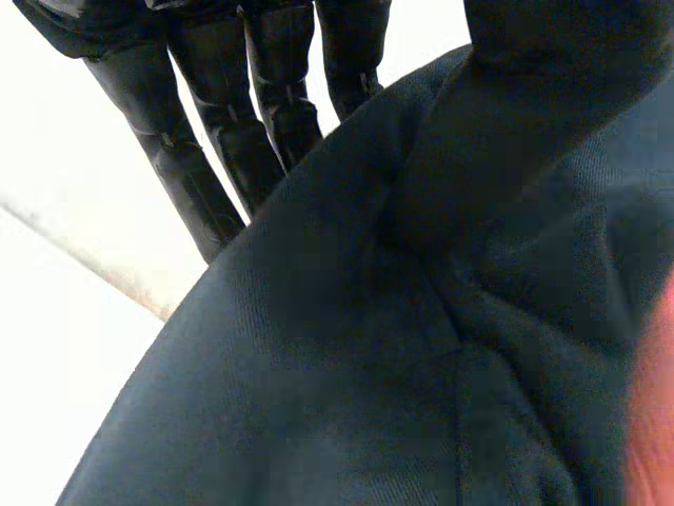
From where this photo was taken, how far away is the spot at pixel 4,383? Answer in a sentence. In this image, the depth of the spot at pixel 4,383 is roughly 38.2 cm.
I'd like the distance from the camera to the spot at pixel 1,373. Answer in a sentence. Seen from the camera, the spot at pixel 1,373 lies at a depth of 38.0 cm.
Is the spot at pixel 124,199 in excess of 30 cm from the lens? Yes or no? yes
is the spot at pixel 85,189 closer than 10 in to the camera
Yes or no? no
